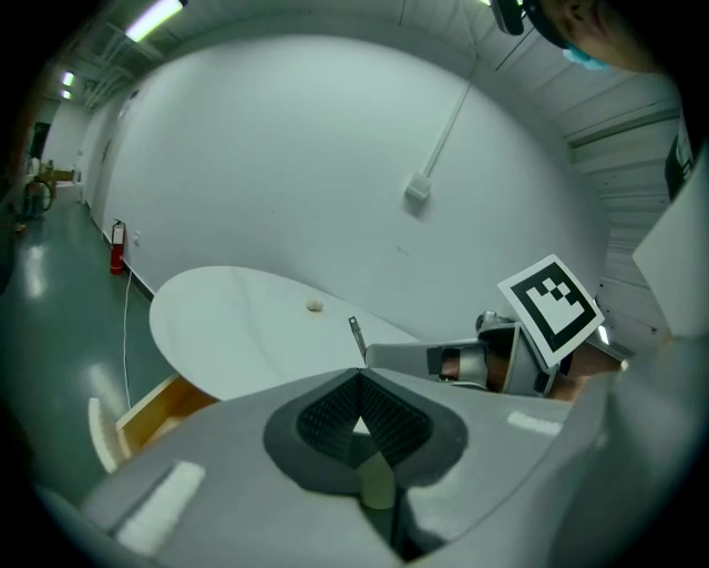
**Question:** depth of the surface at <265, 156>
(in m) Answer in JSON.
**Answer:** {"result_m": 0.586}

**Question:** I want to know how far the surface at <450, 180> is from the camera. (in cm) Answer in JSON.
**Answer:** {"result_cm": 59.6}

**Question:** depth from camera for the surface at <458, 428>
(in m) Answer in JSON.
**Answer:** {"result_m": 0.041}

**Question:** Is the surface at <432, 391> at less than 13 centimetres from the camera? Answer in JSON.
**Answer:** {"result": true}

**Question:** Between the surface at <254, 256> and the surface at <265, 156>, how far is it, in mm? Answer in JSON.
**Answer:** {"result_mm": 461}

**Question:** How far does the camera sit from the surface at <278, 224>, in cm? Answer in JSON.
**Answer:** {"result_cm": 65.7}

